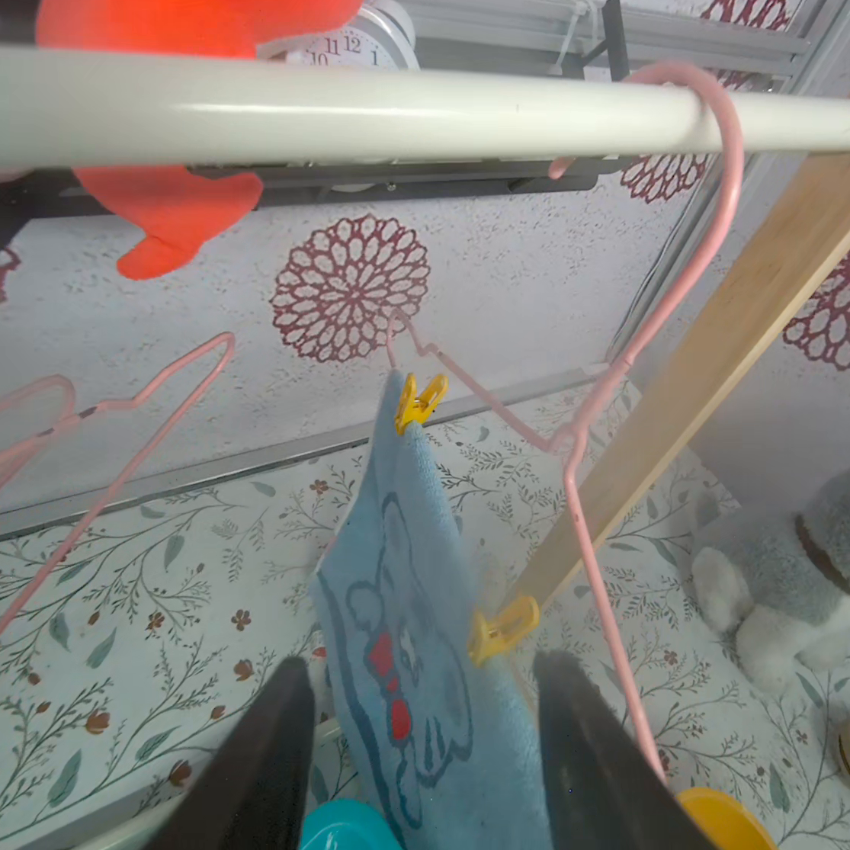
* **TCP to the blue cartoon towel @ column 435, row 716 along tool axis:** 4.7 in
